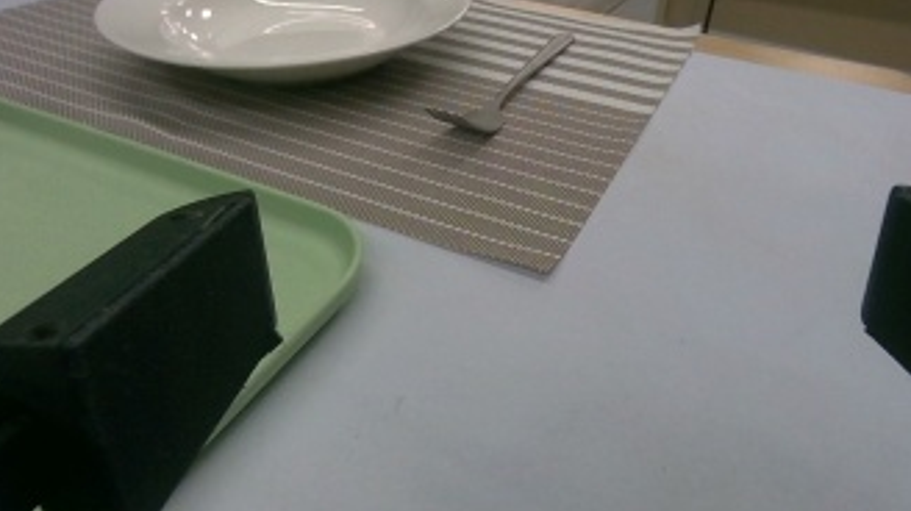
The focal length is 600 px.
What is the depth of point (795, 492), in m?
0.16
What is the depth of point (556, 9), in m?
0.49
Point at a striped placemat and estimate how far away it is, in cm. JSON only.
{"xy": [340, 143], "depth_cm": 29.9}
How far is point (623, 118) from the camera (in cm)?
33.6
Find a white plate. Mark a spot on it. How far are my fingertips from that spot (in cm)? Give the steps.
Where the fingertips would meet: pixel (571, 268), depth ≈ 11.2 cm
White plate: pixel (281, 18), depth ≈ 40.8 cm
Ahead = object depth − fingertip depth = 40.8 − 11.2 = 29.6 cm
Right of the fingertips ≈ -17.3 cm
Down from the fingertips ≈ -14.9 cm
Straight-line distance = √(ahead² + right² + down²) = √(29.6² + (-17.3)² + (-14.9)²) = 37.4 cm
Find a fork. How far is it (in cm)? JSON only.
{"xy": [481, 118], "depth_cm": 32.0}
